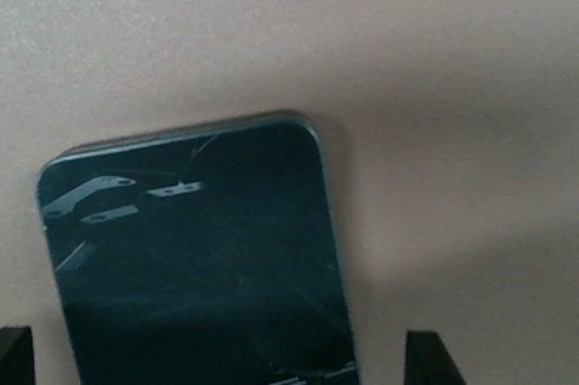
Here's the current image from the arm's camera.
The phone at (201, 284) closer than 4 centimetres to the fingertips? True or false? True
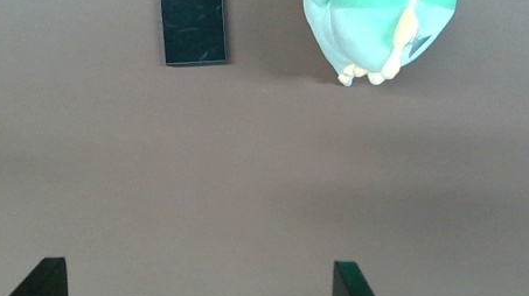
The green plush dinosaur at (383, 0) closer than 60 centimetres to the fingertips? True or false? True
